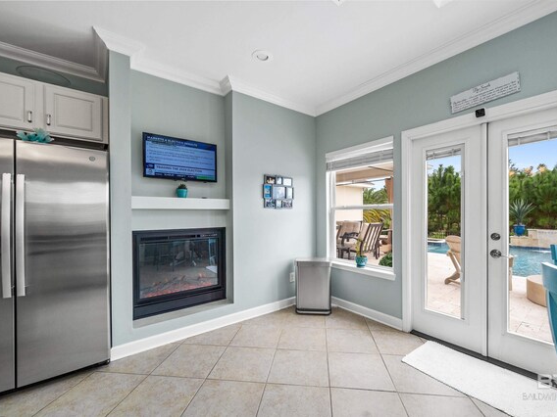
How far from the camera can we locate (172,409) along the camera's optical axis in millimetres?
1676

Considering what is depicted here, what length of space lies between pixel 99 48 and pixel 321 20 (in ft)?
6.50

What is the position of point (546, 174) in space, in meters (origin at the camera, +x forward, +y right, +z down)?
(1.82, 2.01, -0.25)

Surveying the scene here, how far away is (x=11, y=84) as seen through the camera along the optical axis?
2090mm

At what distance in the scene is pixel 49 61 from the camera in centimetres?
257

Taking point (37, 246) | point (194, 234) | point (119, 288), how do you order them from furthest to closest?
point (194, 234)
point (119, 288)
point (37, 246)

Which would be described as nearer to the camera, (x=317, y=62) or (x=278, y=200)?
(x=317, y=62)

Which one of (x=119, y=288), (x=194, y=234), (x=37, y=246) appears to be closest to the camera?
(x=37, y=246)

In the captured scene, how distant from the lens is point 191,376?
6.61 ft

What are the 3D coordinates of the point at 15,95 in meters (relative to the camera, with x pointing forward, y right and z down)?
(2.10, -2.06, -0.89)

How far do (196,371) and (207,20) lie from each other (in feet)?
9.23

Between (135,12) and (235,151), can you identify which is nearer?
(135,12)

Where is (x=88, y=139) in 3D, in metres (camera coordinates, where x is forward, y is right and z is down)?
(2.34, -1.67, -0.61)

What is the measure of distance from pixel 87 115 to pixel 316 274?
282 centimetres

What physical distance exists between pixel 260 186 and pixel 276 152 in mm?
526

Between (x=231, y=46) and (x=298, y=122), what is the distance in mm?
1429

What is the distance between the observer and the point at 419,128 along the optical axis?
8.17ft

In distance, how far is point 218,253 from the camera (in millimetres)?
3086

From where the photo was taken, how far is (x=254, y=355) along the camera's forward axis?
226cm

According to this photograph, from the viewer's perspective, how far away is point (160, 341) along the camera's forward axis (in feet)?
8.21

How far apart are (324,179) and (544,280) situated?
2910 mm

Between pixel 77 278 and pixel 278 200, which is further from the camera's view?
pixel 278 200

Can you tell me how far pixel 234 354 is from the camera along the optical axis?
229cm
